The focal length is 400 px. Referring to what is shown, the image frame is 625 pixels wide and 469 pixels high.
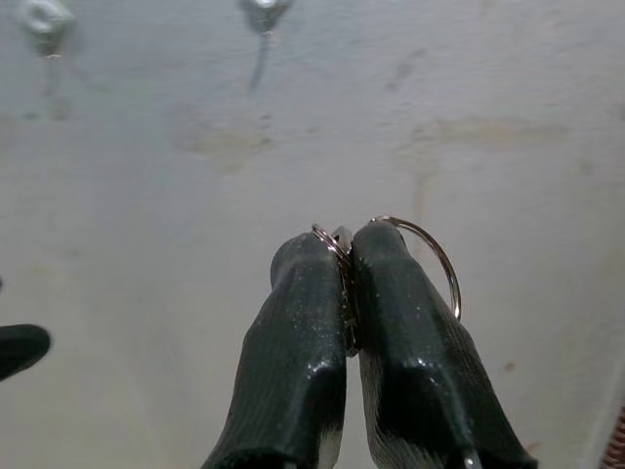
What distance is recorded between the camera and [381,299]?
0.216 ft

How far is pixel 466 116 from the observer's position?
42.2 cm

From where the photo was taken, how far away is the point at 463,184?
0.45m

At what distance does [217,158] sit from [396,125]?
213 millimetres

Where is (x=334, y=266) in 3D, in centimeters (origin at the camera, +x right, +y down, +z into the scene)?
(0.4, 0.7, 7.7)

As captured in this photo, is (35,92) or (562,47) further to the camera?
(35,92)

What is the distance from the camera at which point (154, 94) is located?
17.53 inches

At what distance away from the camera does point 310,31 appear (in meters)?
0.40

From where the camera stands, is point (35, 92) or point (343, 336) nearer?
point (343, 336)

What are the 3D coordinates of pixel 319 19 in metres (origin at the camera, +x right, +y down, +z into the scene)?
(0.008, -0.212, 0.393)

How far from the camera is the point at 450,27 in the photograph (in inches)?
15.16

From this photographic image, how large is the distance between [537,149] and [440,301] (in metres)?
0.44

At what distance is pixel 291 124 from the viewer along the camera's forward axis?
17.49 inches

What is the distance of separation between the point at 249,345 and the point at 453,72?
0.42 metres

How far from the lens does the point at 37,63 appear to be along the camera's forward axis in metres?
0.44

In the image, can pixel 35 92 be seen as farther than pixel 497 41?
Yes
